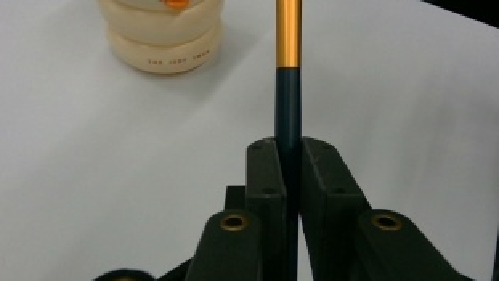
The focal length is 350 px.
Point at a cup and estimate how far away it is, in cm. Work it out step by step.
Position in the image: (161, 12)
Edges: (101, 12), (220, 12)
Apparent size = 220 - 101 = 119 px
Real size ≈ 9.1 cm
Depth = focal length × real size / apparent size = 350 × 9.1 / 119 = 26.8 cm
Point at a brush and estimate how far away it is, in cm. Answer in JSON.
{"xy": [288, 47], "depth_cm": 9.2}
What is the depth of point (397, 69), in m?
0.35
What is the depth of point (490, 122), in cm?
32.8
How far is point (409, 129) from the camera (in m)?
0.31
